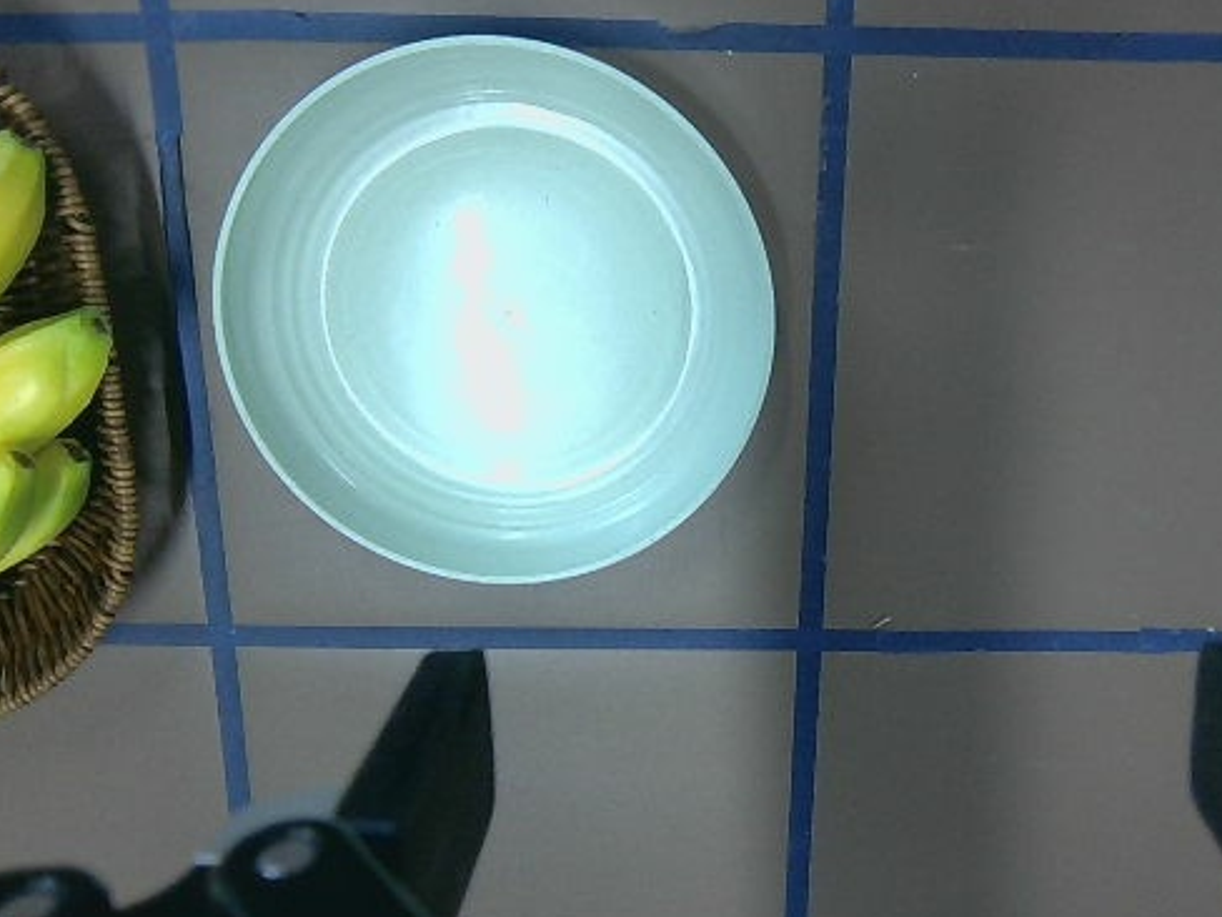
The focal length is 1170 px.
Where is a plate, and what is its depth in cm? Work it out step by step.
Position in the image: (494, 296)
Edges: (214, 310), (772, 310)
Apparent span = 772 - 214 = 558 px
True span: about 19.5 cm
Distance = focal length * true span / apparent span = 1170 * 19.5 / 558 = 40.9 cm
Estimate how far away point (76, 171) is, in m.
0.417
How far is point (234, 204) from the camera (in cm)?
39.7
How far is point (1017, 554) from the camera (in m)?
0.471
